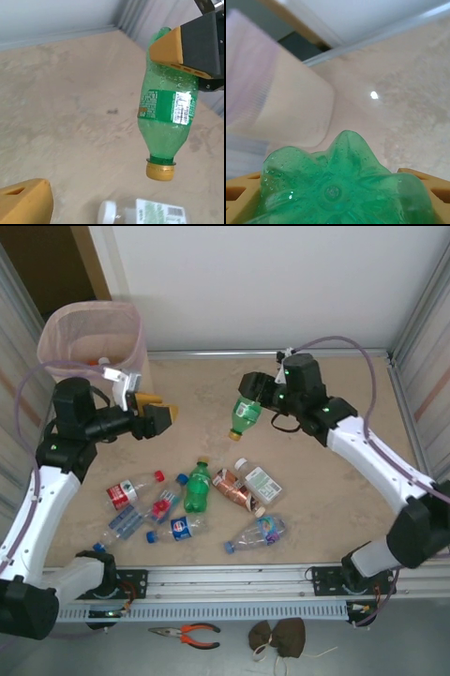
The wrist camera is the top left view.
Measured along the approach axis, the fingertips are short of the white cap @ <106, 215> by 191 millimeters.
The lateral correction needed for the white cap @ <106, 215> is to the left.
